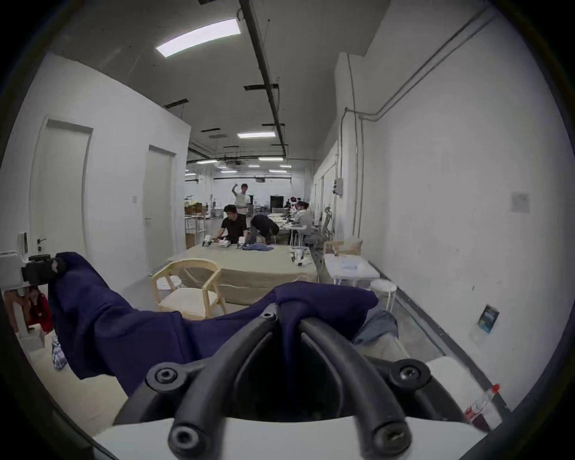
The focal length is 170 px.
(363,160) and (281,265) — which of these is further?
(363,160)

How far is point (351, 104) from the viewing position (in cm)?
291.9

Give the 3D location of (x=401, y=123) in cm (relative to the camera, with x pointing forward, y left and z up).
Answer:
(184.5, -170.3, 160.9)

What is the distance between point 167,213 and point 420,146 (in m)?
4.677

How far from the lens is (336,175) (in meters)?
3.323

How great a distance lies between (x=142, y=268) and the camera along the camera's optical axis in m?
2.352

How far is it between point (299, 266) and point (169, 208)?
10.291ft

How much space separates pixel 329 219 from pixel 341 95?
9.713 feet

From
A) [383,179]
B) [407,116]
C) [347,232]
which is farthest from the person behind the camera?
[347,232]

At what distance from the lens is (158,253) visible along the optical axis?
2888 millimetres

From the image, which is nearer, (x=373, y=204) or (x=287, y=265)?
(x=287, y=265)

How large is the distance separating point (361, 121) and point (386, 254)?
2.792m

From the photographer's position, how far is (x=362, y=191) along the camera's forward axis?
3.189 m

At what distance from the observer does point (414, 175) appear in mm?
1751

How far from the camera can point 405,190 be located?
198.5 centimetres

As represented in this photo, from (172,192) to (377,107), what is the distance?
4.668 metres

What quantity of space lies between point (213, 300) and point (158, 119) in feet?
11.178

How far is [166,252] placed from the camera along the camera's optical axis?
3.171m

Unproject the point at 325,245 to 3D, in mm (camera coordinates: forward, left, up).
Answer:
(2588, -584, -232)

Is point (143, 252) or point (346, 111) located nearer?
point (143, 252)

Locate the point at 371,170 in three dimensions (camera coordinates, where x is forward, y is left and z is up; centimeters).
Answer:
(293.5, -163.6, 118.1)

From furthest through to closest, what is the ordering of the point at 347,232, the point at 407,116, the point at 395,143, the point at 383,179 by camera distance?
the point at 347,232 → the point at 383,179 → the point at 395,143 → the point at 407,116

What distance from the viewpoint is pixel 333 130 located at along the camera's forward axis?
3.496 metres
